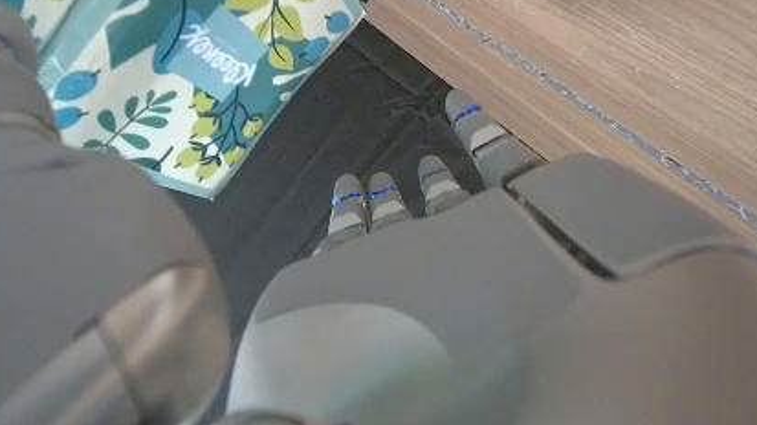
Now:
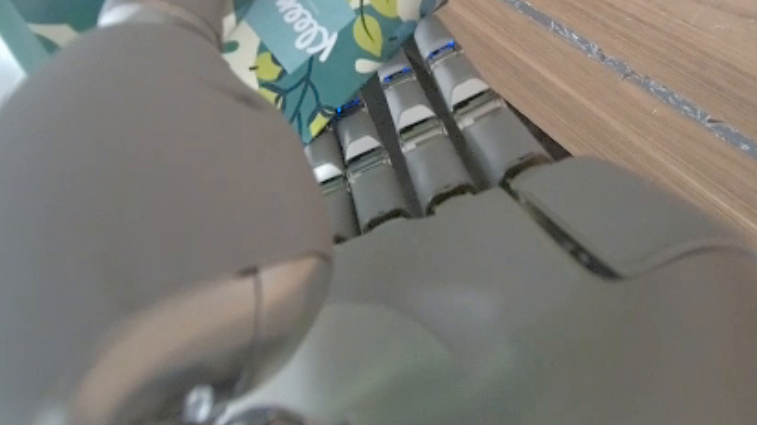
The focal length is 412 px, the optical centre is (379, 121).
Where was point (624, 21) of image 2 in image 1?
[475, 2]
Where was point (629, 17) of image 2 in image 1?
[477, 0]
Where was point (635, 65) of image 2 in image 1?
[489, 33]
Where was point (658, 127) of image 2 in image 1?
[513, 77]
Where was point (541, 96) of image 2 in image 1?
[433, 51]
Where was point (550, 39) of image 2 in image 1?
[430, 9]
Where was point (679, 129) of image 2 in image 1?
[525, 79]
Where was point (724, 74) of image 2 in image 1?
[540, 44]
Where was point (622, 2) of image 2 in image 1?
out of view
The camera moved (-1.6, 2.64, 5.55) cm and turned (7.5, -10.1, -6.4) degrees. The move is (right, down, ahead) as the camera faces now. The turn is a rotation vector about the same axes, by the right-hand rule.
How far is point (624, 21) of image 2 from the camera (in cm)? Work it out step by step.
Match in image 1: (475, 2)
Lens distortion: small, but non-square pixels can throw off triangulation
Estimated depth ~ 26.6 cm
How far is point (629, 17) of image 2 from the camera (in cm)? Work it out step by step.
Match in image 1: (477, 0)
Lens distortion: small, but non-square pixels can throw off triangulation
Estimated depth ~ 25.8 cm
